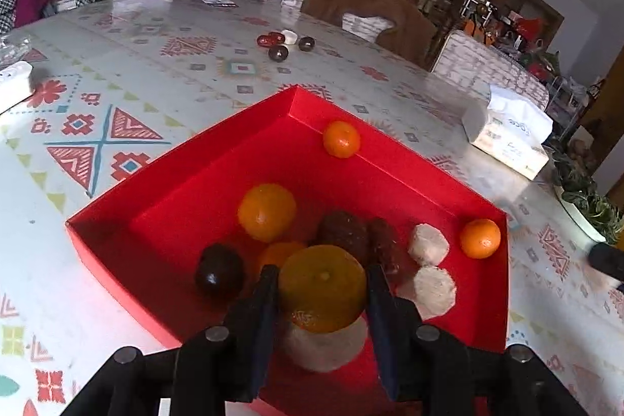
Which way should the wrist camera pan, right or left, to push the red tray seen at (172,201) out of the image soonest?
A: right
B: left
A
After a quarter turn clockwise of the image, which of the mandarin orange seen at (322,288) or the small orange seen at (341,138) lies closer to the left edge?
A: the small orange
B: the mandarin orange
B
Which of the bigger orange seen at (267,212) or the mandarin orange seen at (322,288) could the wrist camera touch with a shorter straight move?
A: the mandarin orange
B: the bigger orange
A
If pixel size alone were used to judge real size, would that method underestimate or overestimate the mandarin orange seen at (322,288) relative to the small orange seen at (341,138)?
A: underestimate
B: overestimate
B
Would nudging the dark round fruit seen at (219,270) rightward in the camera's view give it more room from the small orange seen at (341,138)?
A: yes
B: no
B
